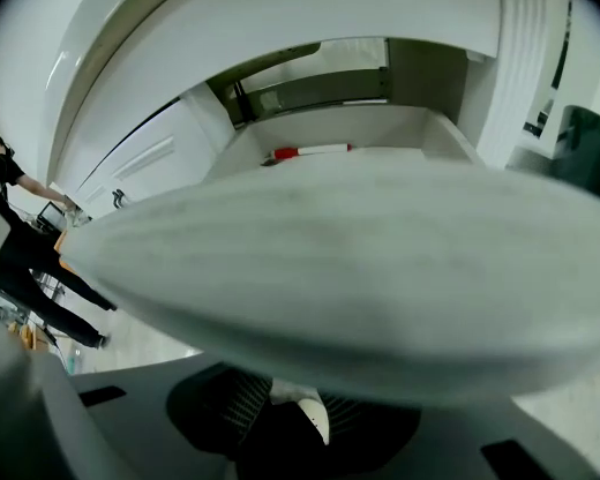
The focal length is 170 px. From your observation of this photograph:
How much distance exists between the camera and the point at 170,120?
0.152m

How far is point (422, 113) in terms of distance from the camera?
0.515 feet

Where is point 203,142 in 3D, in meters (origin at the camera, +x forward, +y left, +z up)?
(0.177, 0.111, 0.116)

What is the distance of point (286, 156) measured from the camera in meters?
0.232

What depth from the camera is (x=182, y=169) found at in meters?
0.213

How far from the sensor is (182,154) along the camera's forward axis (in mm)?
192

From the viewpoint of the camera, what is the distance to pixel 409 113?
16.3cm

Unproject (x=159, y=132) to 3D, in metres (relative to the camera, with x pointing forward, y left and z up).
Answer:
(0.164, 0.171, 0.137)

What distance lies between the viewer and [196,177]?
0.224m

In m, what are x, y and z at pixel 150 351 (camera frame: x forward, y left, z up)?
(0.617, 0.774, -0.555)

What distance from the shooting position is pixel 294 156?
0.230 m

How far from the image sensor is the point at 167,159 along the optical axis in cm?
20.0
